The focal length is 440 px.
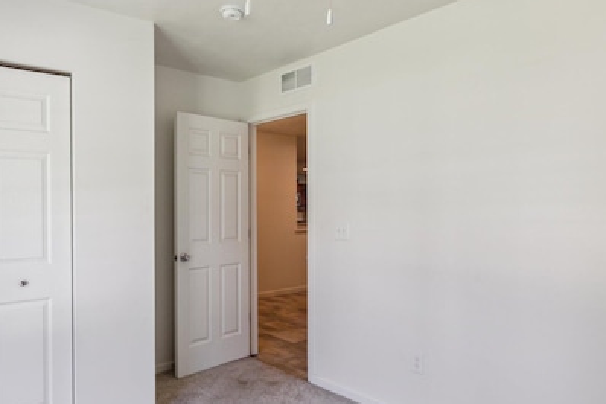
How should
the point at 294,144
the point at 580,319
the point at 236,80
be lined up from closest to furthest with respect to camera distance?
the point at 580,319 → the point at 236,80 → the point at 294,144

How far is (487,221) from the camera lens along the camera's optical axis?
8.03 ft

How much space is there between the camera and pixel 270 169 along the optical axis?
634 cm

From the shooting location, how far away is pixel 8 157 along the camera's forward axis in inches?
85.2

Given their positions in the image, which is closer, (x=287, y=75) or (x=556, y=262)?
(x=556, y=262)

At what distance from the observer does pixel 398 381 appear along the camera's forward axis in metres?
2.80

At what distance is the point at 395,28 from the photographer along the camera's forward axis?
2.87 meters

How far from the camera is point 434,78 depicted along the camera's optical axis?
267 centimetres

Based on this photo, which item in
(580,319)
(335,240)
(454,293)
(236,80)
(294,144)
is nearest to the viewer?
(580,319)

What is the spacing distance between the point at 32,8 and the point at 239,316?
2.70m

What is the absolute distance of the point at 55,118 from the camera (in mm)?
2328

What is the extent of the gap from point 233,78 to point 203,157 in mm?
842

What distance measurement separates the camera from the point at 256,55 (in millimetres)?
3300

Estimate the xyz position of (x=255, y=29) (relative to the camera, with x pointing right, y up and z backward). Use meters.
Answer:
(-0.32, 1.10, -2.81)

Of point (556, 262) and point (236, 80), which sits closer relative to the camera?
point (556, 262)

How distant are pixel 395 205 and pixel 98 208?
1.81 metres

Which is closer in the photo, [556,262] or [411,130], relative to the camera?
[556,262]

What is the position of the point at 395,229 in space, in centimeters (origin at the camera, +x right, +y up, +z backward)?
(57, -18, -285)

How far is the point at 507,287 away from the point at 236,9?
2098 mm

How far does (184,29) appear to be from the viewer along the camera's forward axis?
9.17ft

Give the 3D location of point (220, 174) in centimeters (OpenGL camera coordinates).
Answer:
(-71, 23, -364)

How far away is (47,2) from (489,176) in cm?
256

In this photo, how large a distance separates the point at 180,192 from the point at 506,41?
7.75ft
